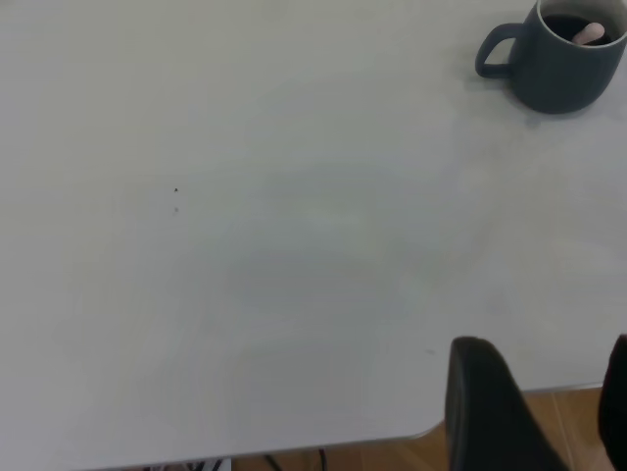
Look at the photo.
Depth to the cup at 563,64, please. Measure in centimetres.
51.9 centimetres

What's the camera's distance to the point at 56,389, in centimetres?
47.3 centimetres

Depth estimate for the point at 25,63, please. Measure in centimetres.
61.4 centimetres

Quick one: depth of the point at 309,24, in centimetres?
62.6 centimetres

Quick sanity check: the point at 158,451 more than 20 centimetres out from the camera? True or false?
true

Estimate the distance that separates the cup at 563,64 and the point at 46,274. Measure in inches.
18.7 inches

